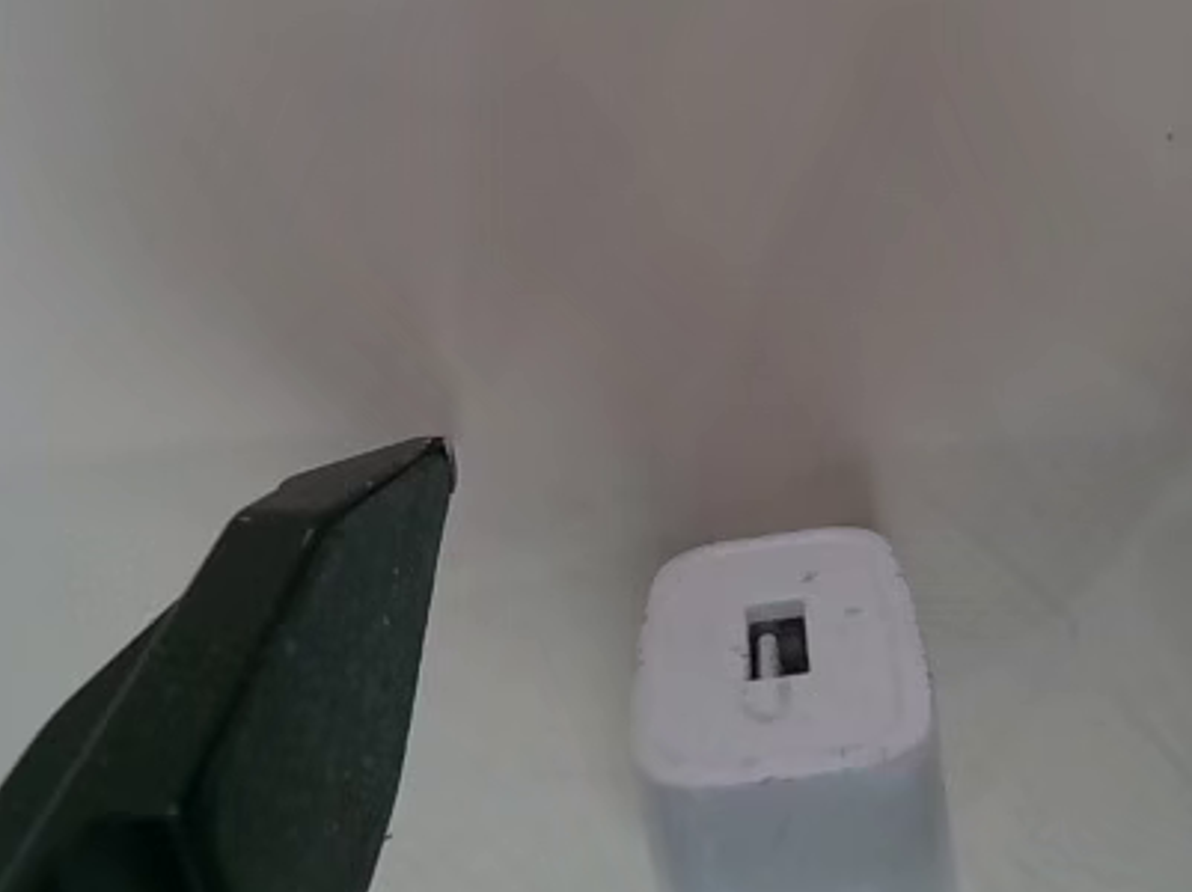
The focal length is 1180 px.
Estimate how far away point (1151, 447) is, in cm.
10.8
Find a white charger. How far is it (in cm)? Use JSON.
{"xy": [780, 691], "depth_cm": 9.3}
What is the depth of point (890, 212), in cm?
10.1
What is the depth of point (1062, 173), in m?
0.100
